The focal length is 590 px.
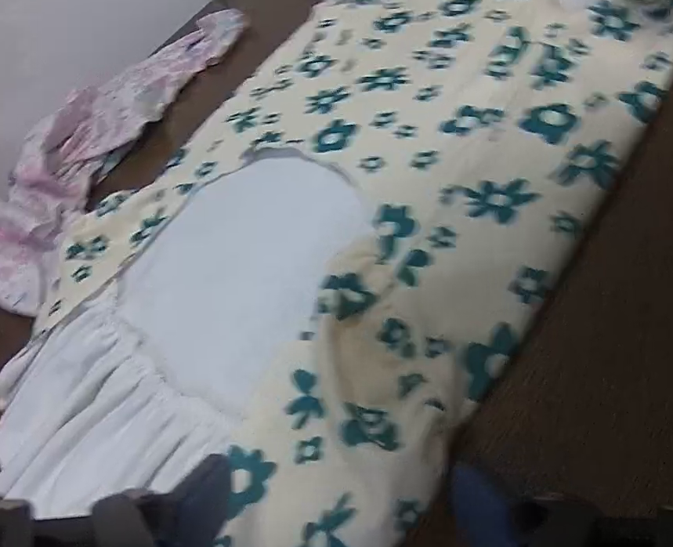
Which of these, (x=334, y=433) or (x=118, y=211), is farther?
(x=118, y=211)

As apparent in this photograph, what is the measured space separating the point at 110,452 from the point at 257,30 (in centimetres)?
44.9

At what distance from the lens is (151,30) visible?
727 mm

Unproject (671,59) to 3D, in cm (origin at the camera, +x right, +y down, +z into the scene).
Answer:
(16.9, -11.3, 24.8)

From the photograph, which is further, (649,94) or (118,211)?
(118,211)

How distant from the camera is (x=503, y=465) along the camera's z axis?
0.594 feet

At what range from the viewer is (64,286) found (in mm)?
373

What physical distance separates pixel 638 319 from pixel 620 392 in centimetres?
3.0

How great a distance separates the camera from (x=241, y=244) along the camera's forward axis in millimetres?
327

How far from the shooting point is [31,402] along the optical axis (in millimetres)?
317

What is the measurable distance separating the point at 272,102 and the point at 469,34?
15.0cm

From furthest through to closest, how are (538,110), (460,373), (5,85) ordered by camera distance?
(5,85), (538,110), (460,373)

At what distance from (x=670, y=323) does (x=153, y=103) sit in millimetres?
483

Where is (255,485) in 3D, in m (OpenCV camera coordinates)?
(-0.031, 0.079, 0.208)

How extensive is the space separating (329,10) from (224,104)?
4.79 inches

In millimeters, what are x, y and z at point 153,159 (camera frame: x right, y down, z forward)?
(-154, -99, 473)

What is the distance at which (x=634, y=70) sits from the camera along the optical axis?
0.26 metres

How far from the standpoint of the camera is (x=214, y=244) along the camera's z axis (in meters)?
0.34

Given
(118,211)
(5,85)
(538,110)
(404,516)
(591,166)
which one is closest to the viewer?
(404,516)

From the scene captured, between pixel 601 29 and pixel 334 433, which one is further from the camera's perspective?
pixel 601 29

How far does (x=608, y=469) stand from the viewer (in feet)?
0.53

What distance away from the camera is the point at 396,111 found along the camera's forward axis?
33.3 cm

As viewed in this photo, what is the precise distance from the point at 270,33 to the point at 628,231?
0.43 m
